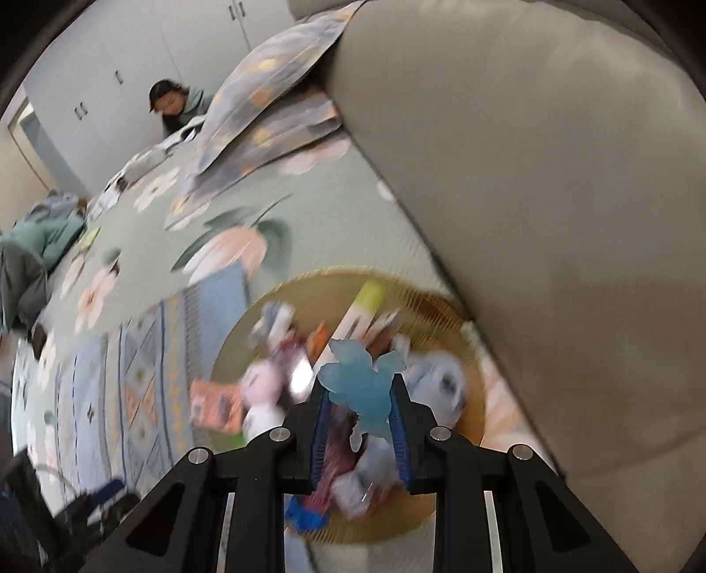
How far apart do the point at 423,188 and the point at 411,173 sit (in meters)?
0.032

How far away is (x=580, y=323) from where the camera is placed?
152 mm

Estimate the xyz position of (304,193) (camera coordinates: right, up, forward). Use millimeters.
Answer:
(-92, 211, 453)

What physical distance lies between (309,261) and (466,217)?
221 mm

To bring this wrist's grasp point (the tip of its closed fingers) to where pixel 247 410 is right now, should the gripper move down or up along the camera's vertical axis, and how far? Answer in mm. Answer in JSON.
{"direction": "down", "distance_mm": 50}

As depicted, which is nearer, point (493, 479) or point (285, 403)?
point (493, 479)

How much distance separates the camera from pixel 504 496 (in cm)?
5.8

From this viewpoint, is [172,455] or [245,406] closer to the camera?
[245,406]

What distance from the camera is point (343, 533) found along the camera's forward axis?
0.178 meters

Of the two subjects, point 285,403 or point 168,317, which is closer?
point 285,403

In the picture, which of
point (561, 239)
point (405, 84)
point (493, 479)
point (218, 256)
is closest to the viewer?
point (493, 479)

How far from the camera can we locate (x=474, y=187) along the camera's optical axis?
0.722 ft

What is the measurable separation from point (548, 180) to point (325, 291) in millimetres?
227

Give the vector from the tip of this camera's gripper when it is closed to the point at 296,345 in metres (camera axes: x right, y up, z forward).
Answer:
(-0.049, 0.008, 0.086)

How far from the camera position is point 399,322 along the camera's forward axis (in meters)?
0.279

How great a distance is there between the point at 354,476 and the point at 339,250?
29.2cm

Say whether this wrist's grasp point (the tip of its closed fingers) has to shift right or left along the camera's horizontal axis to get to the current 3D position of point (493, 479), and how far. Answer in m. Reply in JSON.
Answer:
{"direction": "right", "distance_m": 0.040}

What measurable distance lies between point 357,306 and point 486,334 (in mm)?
162

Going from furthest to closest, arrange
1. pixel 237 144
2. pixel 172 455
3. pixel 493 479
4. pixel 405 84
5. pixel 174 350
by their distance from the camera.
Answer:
1. pixel 237 144
2. pixel 174 350
3. pixel 172 455
4. pixel 405 84
5. pixel 493 479

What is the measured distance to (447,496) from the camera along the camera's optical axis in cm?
5.4

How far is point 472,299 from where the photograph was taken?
0.991ft

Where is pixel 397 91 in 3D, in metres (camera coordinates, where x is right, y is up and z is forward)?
(0.053, 0.277, 0.259)

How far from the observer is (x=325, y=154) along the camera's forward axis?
49.5cm

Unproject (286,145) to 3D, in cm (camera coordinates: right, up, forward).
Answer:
(-14.9, 35.7, 49.9)

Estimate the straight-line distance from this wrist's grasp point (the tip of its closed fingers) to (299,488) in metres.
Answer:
0.068

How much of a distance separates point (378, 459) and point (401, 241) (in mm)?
281

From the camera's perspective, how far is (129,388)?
12.97 inches
